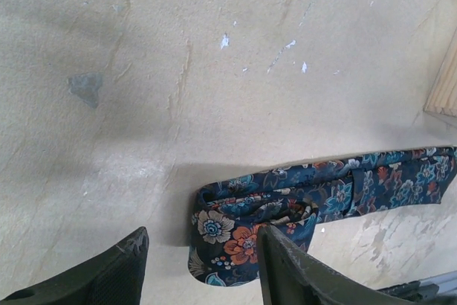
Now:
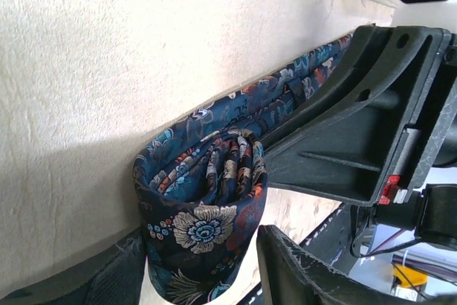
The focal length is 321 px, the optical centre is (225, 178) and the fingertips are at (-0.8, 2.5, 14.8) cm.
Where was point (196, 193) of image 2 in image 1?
[244, 214]
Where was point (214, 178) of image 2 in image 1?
[262, 211]
